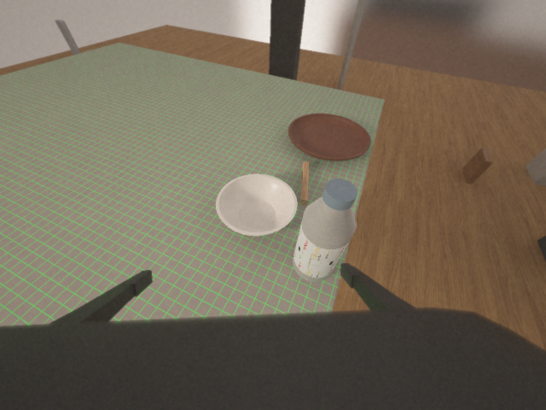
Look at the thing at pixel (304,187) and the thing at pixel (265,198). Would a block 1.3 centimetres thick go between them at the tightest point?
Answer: yes
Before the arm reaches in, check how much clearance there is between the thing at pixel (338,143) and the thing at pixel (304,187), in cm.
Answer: roughly 1.9 centimetres
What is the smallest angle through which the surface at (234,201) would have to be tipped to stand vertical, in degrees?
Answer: roughly 45 deg
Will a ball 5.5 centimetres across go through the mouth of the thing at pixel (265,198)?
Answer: yes
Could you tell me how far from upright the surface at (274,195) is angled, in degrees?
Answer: roughly 45 deg
